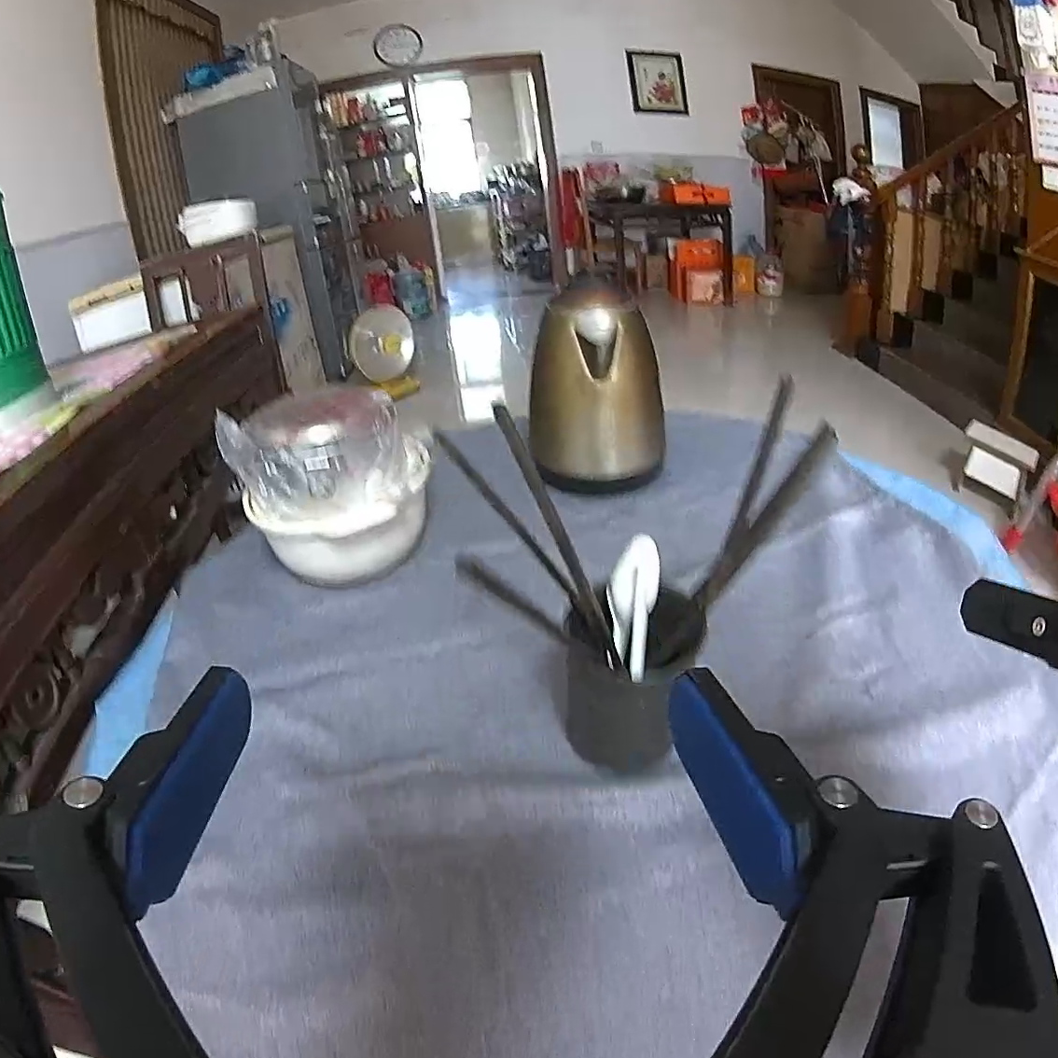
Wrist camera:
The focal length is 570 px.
Q1. Is the brass kettle's width under 7 cm?
A1. no

Q2. what is distance of the dark thin stick located at [598, 625] to the camera
A2. roughly 31.0 cm

